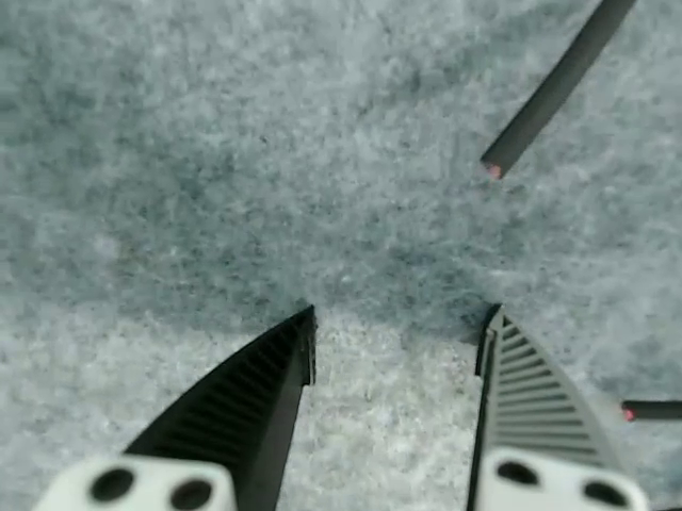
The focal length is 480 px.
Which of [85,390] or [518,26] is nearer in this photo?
[518,26]

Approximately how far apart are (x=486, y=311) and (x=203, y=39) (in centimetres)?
8.5

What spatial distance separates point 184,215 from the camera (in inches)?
4.11

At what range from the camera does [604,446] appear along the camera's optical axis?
0.080 metres

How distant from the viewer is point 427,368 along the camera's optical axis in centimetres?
12.4

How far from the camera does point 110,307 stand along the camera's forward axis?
0.115 metres

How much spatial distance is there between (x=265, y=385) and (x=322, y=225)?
0.036 metres

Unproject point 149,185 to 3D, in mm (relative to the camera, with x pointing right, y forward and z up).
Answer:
(-40, 101, 15)

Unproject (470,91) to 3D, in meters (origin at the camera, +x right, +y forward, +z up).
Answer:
(0.025, 0.093, 0.032)

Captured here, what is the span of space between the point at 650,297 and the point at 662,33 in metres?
0.059

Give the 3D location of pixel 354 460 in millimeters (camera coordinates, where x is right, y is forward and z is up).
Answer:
(4, 138, -58)

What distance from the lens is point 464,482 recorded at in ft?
0.468

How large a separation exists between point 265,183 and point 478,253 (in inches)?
1.96

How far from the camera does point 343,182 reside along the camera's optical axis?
3.98 inches

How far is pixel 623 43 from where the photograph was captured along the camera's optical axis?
89 millimetres

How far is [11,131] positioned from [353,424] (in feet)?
0.346

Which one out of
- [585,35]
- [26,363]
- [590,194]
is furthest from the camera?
[26,363]

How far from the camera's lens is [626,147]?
0.320 ft

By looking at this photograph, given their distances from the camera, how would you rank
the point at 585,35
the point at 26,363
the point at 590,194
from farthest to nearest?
the point at 26,363
the point at 590,194
the point at 585,35

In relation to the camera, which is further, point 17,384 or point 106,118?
point 17,384

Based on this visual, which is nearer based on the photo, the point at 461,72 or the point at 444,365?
the point at 461,72

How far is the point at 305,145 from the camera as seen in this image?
98mm

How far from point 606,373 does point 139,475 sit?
0.112 m
